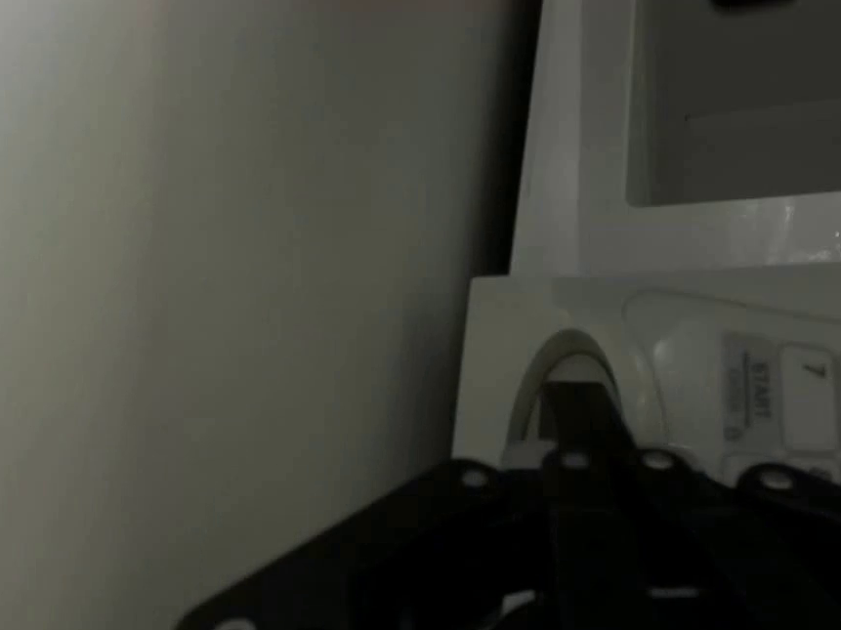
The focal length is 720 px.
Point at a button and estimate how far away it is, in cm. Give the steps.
Position in the image: (809, 398)
Opposite edges: (808, 348), (811, 450)
Span in pixels = √((811 - 808)² + (450 - 348)²) = 102 px
True span ≈ 2.3 cm
Depth = focal length · true span / span in pixels = 720 · 2.3 / 102 = 16.2 cm
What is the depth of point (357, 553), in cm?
9.9
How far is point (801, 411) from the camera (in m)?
0.16
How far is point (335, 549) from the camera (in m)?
0.10
